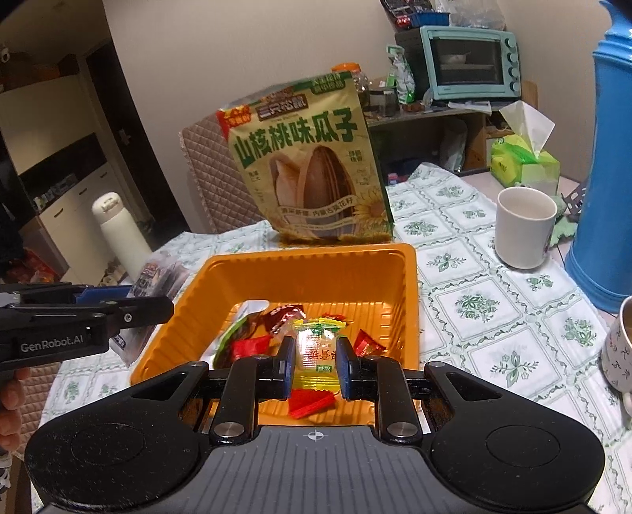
1. From where this photo was taken, how far away is the surface at [168, 310] (millimetres)?
It's about 165 millimetres away.
2. Give the depth of the surface at [98, 247] relative to the camera. Use millimetres.
Roughly 2091 millimetres.
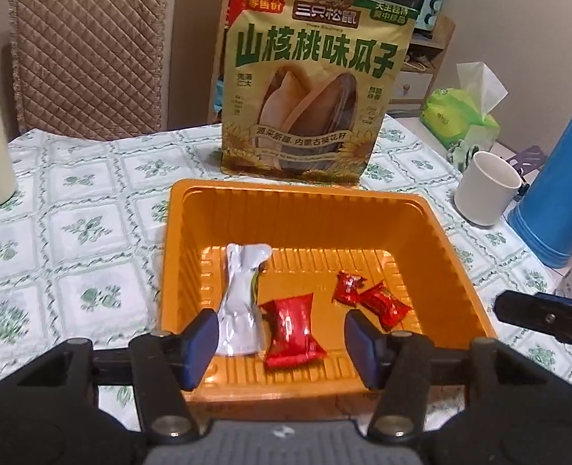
3. From where this photo was taken, how far away is the surface at [400, 216] (millimetres)?
It's about 414 millimetres away.
4. Give the depth of the surface at [65, 327] relative to the camera. Use millimetres.
Roughly 286 millimetres.
